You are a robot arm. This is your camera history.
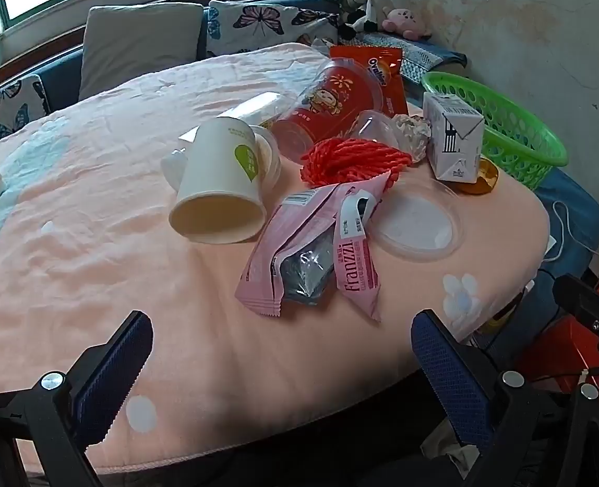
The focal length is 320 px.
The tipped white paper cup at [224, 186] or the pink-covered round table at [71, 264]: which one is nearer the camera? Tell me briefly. The nearer one is the tipped white paper cup.
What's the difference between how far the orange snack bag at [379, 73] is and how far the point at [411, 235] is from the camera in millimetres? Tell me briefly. I'd say 52 millimetres.
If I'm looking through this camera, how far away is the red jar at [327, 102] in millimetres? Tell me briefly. Depth: 292 millimetres.
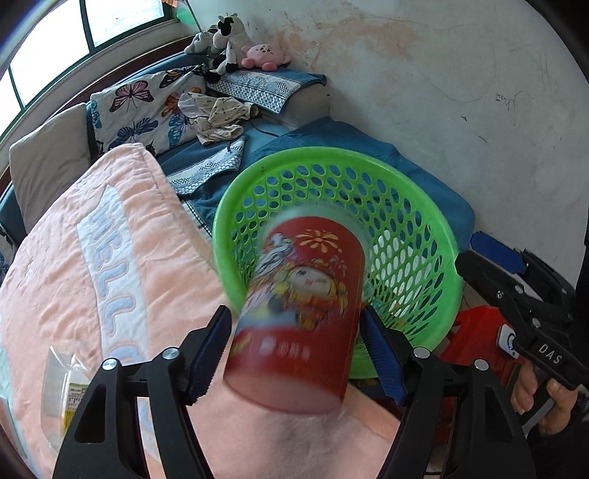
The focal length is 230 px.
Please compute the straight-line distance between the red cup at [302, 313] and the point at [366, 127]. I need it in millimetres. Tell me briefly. Roughly 921 millimetres in a straight line.
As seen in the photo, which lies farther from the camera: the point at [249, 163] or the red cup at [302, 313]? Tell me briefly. the point at [249, 163]
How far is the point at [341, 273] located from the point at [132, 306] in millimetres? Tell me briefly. Looks like 207 millimetres.
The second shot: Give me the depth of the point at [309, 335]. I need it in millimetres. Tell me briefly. Estimated at 83 millimetres.
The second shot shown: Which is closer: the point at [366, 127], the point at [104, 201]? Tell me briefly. The point at [104, 201].
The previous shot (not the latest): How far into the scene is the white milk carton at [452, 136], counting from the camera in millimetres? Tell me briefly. Maybe 241 millimetres.
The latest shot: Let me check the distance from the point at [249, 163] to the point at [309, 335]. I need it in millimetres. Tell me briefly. Close to 716 millimetres.
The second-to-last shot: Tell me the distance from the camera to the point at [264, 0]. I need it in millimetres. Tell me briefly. Maybe 1191 millimetres.
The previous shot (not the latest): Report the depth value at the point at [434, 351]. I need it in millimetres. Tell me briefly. Looks like 95 millimetres.
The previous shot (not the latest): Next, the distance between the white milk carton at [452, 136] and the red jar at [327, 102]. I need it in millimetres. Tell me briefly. I'd say 125 millimetres.
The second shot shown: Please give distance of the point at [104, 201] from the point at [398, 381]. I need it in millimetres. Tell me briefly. About 405 millimetres.
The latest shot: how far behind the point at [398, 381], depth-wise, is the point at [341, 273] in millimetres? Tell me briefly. Around 41 millimetres deeper.
